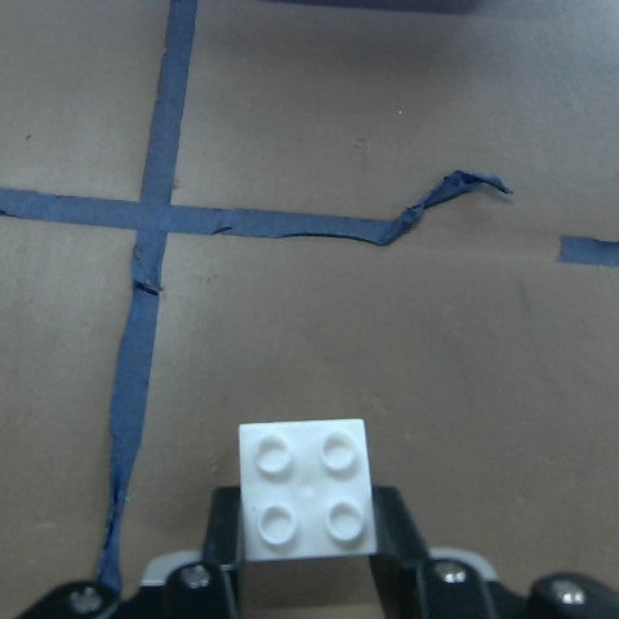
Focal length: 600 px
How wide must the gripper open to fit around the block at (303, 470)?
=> 3.1 centimeters or so.
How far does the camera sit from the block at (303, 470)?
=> Around 14.6 centimeters.
